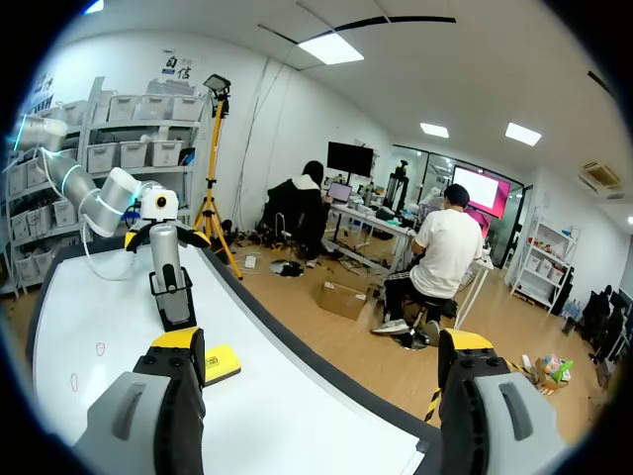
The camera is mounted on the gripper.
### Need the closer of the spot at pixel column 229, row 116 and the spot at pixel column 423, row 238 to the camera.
the spot at pixel column 423, row 238

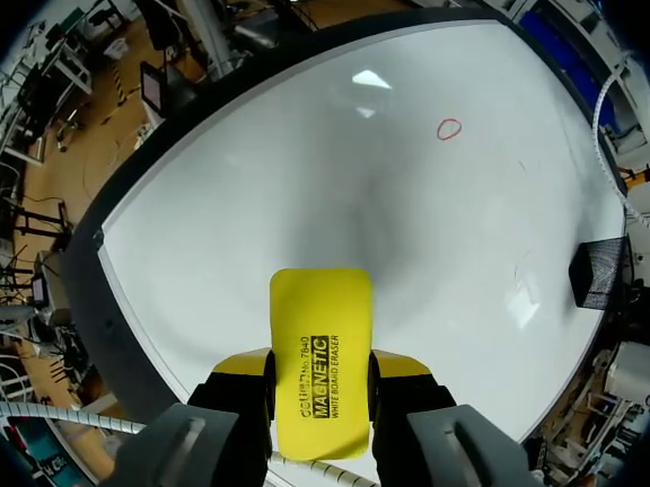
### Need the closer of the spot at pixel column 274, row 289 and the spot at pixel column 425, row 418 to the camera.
the spot at pixel column 425, row 418

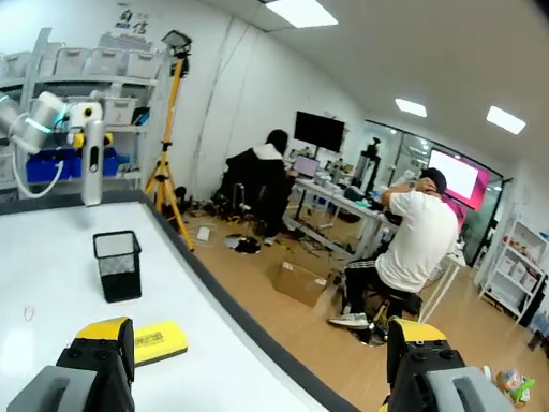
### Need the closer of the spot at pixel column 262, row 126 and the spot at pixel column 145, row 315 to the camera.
the spot at pixel column 145, row 315

